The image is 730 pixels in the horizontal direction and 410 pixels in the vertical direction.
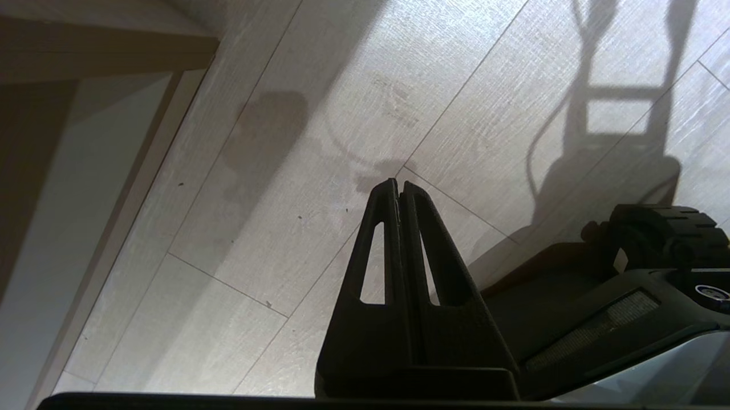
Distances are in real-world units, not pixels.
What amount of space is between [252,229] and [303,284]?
0.108 m

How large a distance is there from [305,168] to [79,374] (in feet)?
1.819

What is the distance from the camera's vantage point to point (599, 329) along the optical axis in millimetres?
297

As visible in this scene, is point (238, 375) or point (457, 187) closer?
point (457, 187)

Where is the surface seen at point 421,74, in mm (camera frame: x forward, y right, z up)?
(418, 62, 152)

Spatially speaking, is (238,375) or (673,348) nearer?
(673,348)

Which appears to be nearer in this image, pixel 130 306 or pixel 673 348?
pixel 673 348

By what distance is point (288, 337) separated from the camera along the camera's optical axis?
571 millimetres

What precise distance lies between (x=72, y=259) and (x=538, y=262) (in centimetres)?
61.0

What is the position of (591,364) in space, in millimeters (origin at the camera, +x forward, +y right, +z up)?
(280, 173, -120)

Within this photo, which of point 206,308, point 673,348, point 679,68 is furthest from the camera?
point 206,308

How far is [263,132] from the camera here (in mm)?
447

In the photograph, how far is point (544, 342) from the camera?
1.072 feet

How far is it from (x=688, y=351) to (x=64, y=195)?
1.946ft

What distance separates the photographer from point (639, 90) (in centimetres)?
42.1

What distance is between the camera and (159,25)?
0.299 meters

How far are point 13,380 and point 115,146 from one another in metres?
0.458

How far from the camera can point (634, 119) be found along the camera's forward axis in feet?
1.426

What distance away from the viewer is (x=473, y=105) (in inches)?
16.98

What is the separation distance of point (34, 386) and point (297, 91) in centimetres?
61.0

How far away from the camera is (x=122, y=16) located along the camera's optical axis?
0.263 m

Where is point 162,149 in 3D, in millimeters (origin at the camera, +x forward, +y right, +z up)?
(432, -240, 70)

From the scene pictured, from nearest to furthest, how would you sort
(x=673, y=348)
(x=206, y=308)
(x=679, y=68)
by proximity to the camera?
1. (x=673, y=348)
2. (x=679, y=68)
3. (x=206, y=308)
